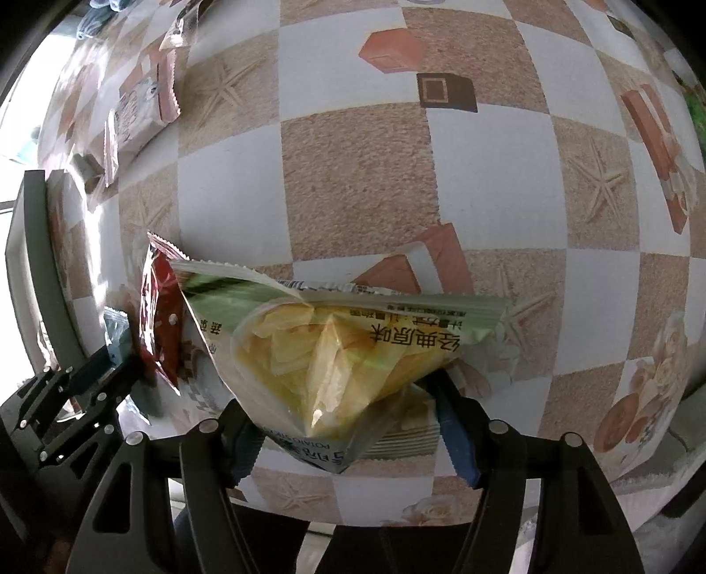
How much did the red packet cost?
Can't tell from the photo

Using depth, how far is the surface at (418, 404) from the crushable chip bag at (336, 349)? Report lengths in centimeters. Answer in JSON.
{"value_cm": 4.4}

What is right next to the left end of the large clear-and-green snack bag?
A shiny red packet

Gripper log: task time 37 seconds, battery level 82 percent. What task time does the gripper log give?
37 seconds

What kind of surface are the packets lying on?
A checkered tablecloth with starfish designs

